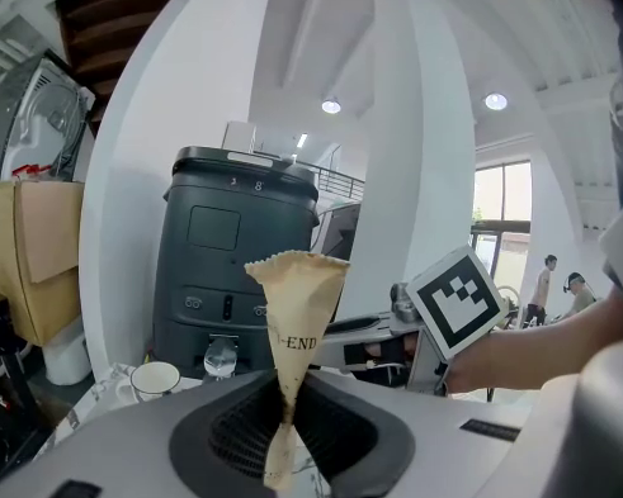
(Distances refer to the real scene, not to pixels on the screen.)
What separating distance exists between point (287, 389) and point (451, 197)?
0.505 meters

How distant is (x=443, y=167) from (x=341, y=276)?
1.514ft

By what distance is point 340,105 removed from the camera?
4.869 meters

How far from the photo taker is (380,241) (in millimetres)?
484

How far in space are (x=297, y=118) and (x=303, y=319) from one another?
6.255 metres

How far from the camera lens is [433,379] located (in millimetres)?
120

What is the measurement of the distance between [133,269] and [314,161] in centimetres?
601.4

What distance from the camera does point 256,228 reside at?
59.2cm

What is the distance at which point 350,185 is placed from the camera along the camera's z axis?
20.289ft

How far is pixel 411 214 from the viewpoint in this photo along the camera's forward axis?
389 mm

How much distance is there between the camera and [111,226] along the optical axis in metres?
0.406

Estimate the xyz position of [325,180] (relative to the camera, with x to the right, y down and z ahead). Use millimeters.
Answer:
(466, -2177, 6070)

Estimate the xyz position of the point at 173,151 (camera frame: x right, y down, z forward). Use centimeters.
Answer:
(-62.8, -48.7, 73.1)

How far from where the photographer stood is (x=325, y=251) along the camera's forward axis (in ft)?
3.368

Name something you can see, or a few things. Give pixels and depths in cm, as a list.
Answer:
- cup (154, 380): 18.1 cm
- tan paper-wrapped toothbrush (291, 330): 8.7 cm
- dark grey machine (239, 252): 57.3 cm

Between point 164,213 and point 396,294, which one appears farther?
point 164,213

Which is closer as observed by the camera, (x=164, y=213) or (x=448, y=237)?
(x=448, y=237)

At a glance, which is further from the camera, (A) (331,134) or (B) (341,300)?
(A) (331,134)
